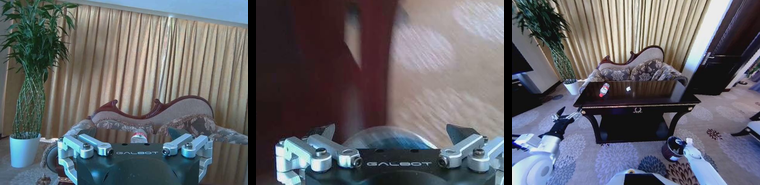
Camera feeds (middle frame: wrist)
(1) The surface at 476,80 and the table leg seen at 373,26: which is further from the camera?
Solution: surface at 476,80
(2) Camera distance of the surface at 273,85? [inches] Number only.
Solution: 28.7
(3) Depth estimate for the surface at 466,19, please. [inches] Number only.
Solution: 50.1
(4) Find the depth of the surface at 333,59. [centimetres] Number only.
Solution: 84.2
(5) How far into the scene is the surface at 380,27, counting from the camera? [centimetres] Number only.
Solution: 39.8
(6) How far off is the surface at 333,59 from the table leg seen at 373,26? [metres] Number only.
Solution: 0.469
